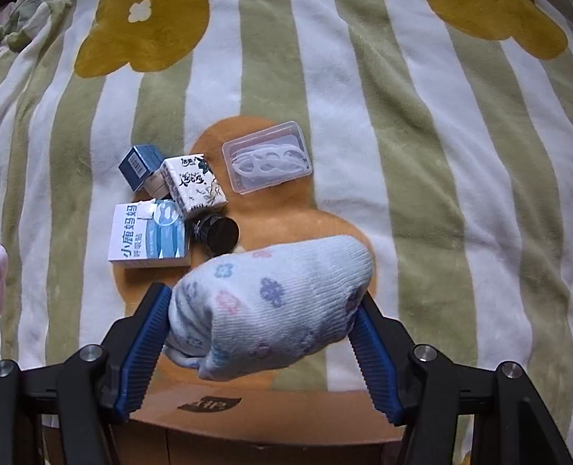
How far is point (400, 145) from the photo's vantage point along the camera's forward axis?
297 mm

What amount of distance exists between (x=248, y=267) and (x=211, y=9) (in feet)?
1.391

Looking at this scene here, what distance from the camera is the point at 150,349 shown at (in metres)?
0.084

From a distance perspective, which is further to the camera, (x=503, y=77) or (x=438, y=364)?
(x=503, y=77)

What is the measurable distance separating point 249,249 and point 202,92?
0.189 m

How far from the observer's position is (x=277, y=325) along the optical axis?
0.081 metres

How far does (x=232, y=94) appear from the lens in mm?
325

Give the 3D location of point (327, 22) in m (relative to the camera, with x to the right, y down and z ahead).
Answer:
(0.058, -0.262, 0.338)

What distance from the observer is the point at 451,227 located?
26.4cm

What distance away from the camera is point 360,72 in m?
0.324

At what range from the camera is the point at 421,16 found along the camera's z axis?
0.320m

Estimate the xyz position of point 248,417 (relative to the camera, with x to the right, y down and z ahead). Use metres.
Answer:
(-0.024, 0.137, 0.205)

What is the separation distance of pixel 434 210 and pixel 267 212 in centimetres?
15.9

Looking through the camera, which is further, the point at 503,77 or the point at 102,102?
the point at 102,102

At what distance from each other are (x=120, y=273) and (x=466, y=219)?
0.357 meters

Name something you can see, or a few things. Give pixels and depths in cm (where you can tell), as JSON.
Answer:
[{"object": "clear floss-pick case", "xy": [268, 164]}, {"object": "blue box", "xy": [140, 167], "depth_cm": 30.5}, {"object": "tissue pack", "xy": [195, 185], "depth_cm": 29.3}, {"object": "blue-and-white packet", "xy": [150, 237], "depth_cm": 29.1}, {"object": "black jar", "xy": [219, 232], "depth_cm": 28.6}, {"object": "striped flower blanket", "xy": [412, 112], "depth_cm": 30.1}]

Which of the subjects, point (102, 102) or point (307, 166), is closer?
point (307, 166)

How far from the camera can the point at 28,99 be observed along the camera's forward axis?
13.88 inches
